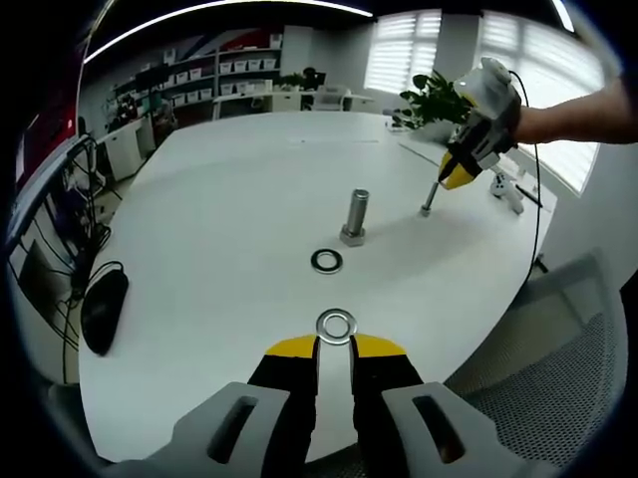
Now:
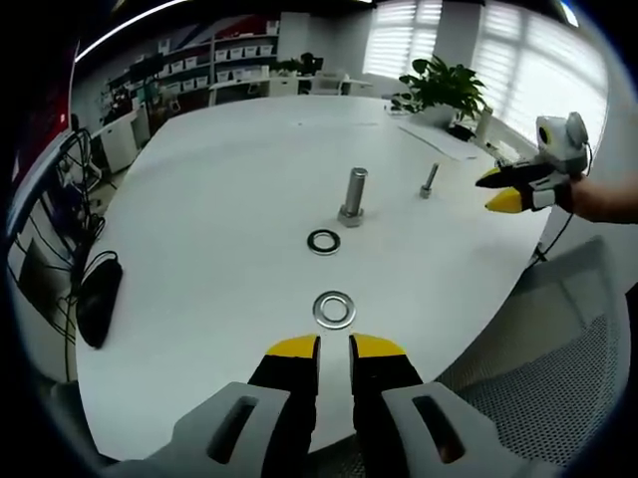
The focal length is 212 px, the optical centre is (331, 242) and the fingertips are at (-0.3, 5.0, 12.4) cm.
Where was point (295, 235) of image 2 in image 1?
[298, 254]
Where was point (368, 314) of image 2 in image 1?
[369, 326]
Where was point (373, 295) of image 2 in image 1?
[375, 311]
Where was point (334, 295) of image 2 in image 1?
[336, 312]
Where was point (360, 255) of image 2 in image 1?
[362, 273]
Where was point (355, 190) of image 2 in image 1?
[357, 211]
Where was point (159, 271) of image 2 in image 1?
[163, 283]
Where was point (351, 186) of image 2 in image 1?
[353, 207]
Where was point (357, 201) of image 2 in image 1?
[359, 222]
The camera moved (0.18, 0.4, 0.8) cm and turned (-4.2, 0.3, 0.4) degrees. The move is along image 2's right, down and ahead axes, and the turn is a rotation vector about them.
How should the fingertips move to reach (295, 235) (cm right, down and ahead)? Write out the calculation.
In image 1: (298, 254)
Lens distortion: small
With the camera's turn undone = (298, 254) rotated by (4.2, -0.3, -0.4) degrees = (297, 239)
Disparity in y = 239 - 235 = 4 px, too small to triangulate
Depth ≈ 23.4 cm
Right of the camera = (x - centre x) × depth / focal length = (295 - 331) × 23.4 / 212 = -4.0 cm
Down from the camera = (y - centre y) × depth / focal length = (235 - 242) × 23.4 / 212 = -0.8 cm
From the fingertips = (right, down, depth) - fingertips = (-4.0, -0.8, 23.4) - (-0.3, 5.0, 12.4) = (-3.7, -5.8, 11.0) cm
Would the fingertips close on that exact spot? no
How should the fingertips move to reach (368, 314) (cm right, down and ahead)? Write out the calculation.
In image 1: (369, 326)
Lens distortion: small
With the camera's turn undone = (369, 326) rotated by (4.2, -0.3, -0.4) degrees = (367, 308)
Disparity in y = 308 - 314 = -6 px, too small to triangulate
Depth ≈ 17.9 cm
Right of the camera ≈ 3.3 cm
Down from the camera ≈ 6.4 cm
From the fingertips = (right, down, depth) - fingertips = (3.3, 6.4, 17.9) - (-0.3, 5.0, 12.4) = (3.6, 1.4, 5.5) cm
Would the fingertips close on that exact spot? no
